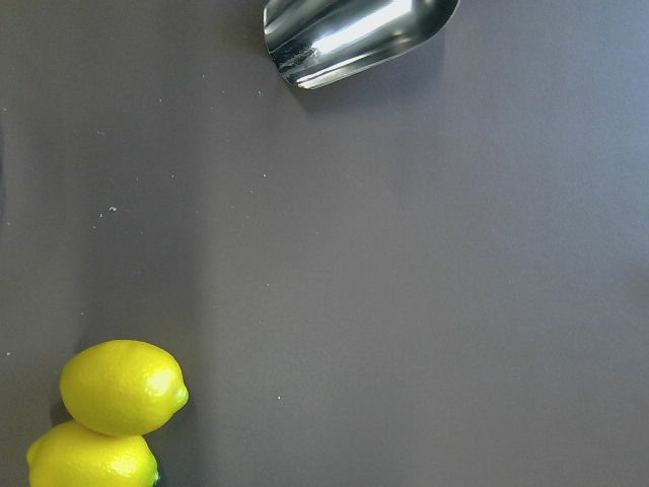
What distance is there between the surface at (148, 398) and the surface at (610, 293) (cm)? about 37.3 centimeters
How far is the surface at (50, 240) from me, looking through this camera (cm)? about 35.9 centimeters
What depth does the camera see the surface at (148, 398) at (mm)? about 324 millimeters
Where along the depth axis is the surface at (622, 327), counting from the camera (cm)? about 39.5 centimeters
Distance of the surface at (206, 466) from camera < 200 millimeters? no
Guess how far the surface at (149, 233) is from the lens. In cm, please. about 36.3 centimeters
